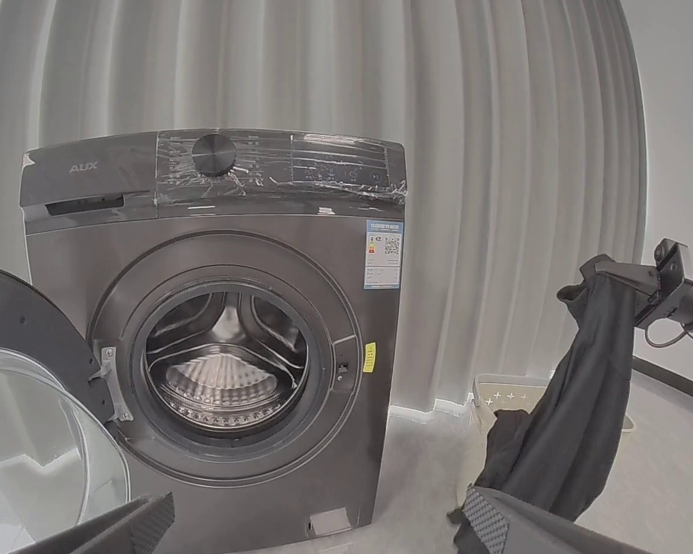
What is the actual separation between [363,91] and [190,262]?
825 mm

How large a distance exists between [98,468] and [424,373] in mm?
1075

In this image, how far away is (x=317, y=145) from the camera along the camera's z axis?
1.467ft

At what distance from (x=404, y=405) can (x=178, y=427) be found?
928mm

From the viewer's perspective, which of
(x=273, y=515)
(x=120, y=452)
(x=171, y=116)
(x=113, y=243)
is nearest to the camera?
(x=120, y=452)

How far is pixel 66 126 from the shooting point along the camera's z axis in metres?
0.590

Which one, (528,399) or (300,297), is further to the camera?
(528,399)

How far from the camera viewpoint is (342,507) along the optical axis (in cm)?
55.8

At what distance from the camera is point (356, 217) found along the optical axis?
48.0 centimetres

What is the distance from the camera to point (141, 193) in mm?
362

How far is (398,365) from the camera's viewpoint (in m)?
1.157

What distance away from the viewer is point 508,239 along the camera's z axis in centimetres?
120.2

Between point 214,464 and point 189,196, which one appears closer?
point 189,196

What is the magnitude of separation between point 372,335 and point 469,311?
777mm

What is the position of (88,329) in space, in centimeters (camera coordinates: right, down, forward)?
(-37.7, 6.1, 35.9)

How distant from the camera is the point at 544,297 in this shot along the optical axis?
130.5 cm

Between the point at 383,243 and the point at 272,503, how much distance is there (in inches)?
21.09

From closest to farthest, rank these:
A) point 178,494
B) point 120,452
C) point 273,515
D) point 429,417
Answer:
point 120,452
point 178,494
point 273,515
point 429,417

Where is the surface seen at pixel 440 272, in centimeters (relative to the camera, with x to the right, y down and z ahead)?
(32.7, -2.1, 107.9)

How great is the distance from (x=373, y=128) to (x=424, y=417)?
3.465 ft

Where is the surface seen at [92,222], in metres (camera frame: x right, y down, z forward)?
(-0.340, -0.091, 0.347)

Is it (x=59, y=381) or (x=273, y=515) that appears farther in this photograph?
(x=273, y=515)

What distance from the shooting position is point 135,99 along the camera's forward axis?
26.66 inches
